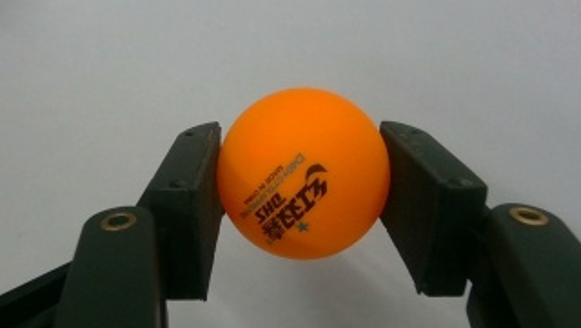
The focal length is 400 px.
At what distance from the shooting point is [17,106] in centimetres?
21.1

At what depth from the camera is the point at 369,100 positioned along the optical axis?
17.9 cm

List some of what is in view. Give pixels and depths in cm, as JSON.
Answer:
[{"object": "ball", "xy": [304, 173], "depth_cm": 7.9}]

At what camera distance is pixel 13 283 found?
0.505ft

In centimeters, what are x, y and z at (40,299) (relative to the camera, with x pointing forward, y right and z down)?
(6.4, -4.2, 2.3)

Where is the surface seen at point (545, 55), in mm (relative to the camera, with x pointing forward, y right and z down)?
(178, 112, -48)

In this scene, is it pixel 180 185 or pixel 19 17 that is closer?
pixel 180 185

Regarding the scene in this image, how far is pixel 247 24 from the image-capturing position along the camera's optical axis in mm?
219

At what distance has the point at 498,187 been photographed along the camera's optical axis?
0.15 m

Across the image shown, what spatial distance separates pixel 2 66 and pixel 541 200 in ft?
0.95

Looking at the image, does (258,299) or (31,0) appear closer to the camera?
(258,299)

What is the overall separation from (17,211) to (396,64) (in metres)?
0.19

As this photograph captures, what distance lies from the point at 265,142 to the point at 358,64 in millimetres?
124

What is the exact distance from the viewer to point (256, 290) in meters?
0.14

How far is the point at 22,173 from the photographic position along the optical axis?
18.4 cm

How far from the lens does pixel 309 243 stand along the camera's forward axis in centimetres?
8.3

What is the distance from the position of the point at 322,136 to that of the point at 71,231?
0.439 feet

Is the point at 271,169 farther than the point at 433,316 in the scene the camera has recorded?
No
